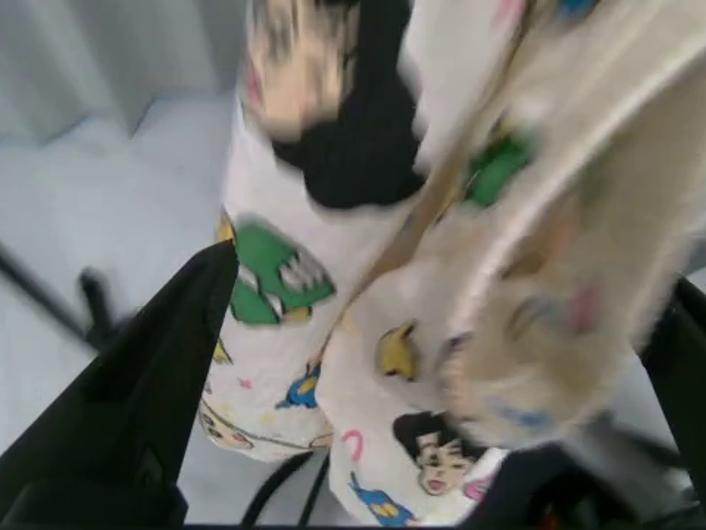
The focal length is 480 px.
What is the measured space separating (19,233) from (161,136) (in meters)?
0.357

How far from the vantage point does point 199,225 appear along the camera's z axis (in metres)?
1.012

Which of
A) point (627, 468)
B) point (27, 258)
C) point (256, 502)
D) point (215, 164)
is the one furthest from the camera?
point (215, 164)

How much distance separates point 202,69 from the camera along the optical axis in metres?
1.145

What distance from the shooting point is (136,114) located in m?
1.135

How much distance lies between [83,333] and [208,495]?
306mm

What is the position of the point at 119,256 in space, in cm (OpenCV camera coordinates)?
(-45.6, -1.6, 96.5)

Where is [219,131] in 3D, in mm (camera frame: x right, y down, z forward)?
(-315, -317, 1159)

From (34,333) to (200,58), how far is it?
0.680m

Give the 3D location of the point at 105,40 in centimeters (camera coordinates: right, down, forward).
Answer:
(-50.4, -45.8, 100.0)

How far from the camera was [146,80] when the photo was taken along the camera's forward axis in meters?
1.128

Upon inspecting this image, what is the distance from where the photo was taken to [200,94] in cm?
120.3

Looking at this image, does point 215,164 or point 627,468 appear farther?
point 215,164

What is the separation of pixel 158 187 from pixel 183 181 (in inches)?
2.09

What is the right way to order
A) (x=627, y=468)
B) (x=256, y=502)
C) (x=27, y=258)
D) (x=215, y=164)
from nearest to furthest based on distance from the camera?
(x=627, y=468) → (x=256, y=502) → (x=27, y=258) → (x=215, y=164)

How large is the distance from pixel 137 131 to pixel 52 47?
0.727 ft

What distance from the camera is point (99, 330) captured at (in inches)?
33.59

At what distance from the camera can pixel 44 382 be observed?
82.9 centimetres

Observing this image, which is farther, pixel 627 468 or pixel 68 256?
pixel 68 256

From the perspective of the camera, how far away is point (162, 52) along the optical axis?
1100mm

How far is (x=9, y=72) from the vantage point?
97.6cm

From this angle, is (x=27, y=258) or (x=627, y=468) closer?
(x=627, y=468)

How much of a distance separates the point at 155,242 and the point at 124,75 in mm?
393
